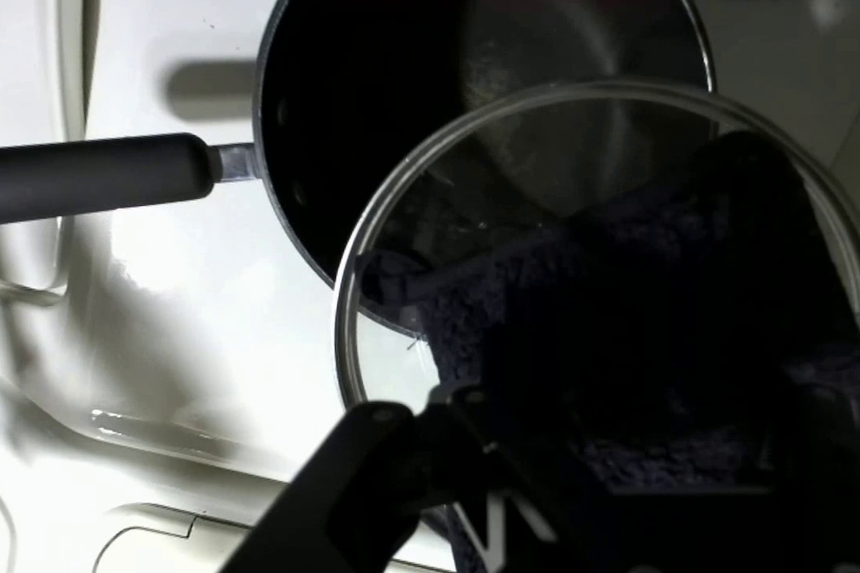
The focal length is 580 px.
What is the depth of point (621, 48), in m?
0.335
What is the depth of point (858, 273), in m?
0.194
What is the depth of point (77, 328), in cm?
37.3
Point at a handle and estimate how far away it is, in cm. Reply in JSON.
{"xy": [75, 177], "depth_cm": 22.2}
